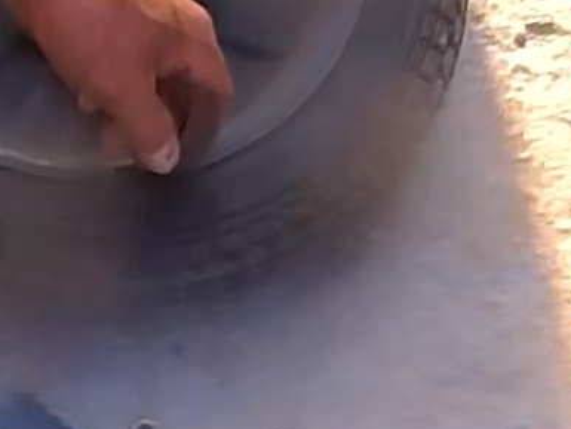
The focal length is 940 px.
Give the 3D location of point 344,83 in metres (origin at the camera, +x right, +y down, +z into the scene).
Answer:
(0.031, -0.076, 0.585)

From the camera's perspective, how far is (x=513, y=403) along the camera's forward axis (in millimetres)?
617

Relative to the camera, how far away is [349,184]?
1.839 feet

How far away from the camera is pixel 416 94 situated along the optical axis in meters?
0.593

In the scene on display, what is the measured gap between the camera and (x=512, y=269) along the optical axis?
0.650 meters

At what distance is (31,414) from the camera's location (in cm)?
53.5

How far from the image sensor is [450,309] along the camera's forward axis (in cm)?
62.7

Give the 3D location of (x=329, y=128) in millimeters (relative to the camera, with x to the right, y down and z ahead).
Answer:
(22, -48, 564)

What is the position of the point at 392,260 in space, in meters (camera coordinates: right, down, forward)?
(0.064, 0.030, 0.627)

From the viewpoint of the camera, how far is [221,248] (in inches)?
20.80

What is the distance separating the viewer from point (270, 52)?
2.077 ft

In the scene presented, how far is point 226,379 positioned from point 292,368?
4.2 centimetres

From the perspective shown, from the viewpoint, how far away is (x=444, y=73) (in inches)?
23.77
